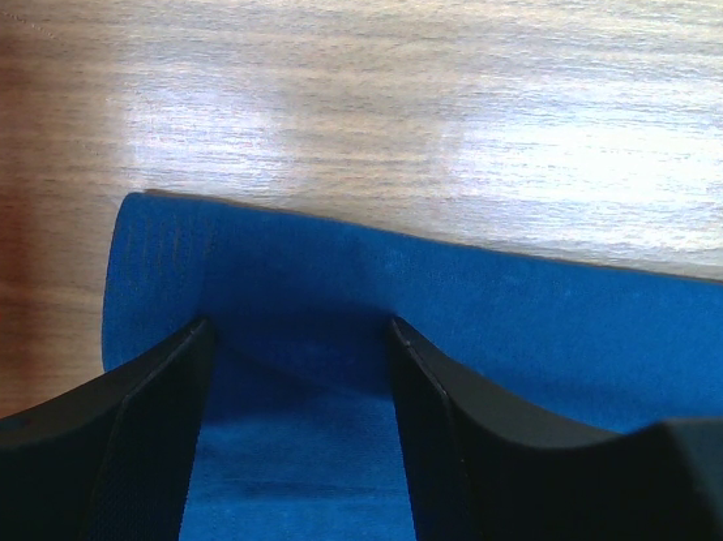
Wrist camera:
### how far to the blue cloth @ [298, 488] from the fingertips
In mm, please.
approximately 58 millimetres

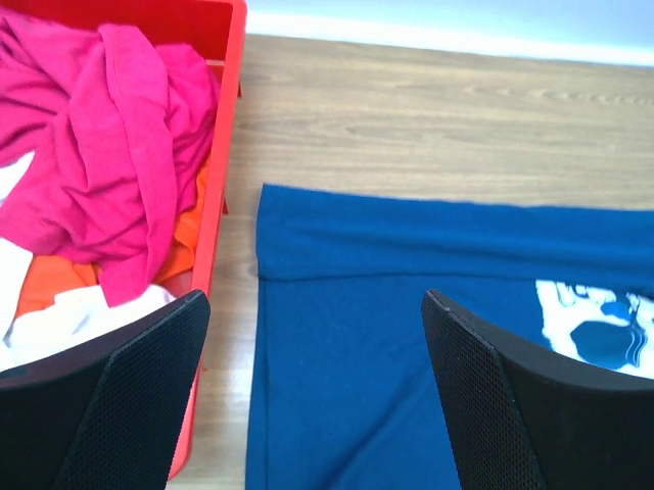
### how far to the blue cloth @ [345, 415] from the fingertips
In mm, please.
approximately 220 millimetres

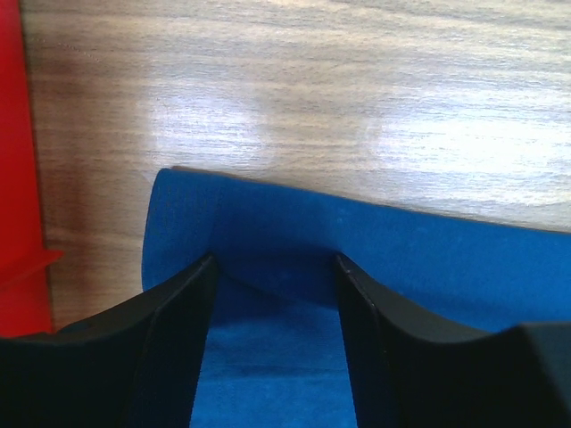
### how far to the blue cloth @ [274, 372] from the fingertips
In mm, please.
approximately 58 millimetres

